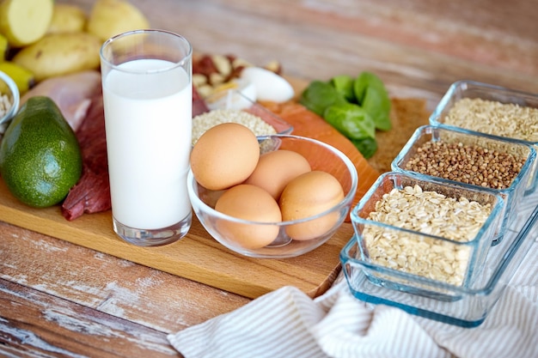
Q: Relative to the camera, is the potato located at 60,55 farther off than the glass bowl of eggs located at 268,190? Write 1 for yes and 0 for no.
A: 1
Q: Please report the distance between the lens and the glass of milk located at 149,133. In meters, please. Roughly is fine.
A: about 0.80 m
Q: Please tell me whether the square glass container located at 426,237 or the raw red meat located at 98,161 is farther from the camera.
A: the raw red meat
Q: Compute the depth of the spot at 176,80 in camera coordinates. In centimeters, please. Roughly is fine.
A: about 80 cm
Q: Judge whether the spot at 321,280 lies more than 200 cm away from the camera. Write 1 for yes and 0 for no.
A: 0
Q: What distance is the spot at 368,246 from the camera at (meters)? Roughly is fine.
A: about 0.79 m
